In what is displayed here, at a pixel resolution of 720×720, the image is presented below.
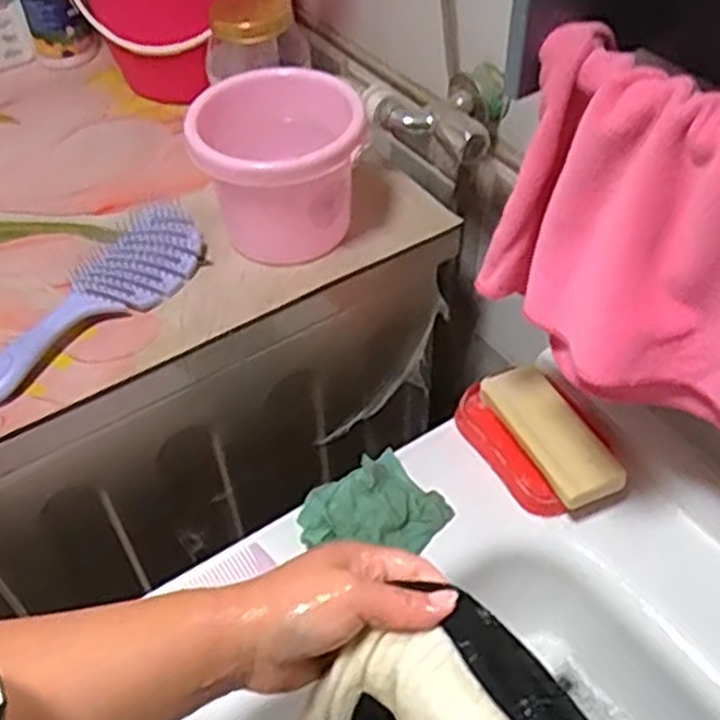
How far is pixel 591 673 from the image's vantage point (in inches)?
26.93

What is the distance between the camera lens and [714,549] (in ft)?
2.07

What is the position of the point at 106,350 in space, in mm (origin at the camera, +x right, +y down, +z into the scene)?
(-191, -7, 619)

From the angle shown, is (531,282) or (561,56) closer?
(561,56)

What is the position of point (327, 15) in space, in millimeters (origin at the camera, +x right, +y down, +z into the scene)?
(-33, -343, 840)

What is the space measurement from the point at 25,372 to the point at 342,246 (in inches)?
10.30

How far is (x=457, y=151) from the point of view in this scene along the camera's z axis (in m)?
0.65

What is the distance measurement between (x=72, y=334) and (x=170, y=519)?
0.20 meters

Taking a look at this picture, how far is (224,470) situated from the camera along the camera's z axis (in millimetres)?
728

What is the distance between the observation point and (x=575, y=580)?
0.64m

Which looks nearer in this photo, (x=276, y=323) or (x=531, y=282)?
(x=531, y=282)

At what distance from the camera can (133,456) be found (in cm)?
64.7

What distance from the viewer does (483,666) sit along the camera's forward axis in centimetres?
39.4

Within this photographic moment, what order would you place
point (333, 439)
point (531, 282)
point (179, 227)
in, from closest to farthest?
1. point (531, 282)
2. point (179, 227)
3. point (333, 439)

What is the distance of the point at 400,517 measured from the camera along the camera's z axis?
639 mm

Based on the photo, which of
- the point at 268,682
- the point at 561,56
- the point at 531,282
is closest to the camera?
the point at 268,682

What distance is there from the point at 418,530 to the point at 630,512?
0.17m

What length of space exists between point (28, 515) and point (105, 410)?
109 millimetres

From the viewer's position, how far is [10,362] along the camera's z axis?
0.58 metres

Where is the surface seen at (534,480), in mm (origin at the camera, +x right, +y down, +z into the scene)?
(137, 95, 655)

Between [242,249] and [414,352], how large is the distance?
196 mm

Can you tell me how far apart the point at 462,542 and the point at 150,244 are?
1.121ft
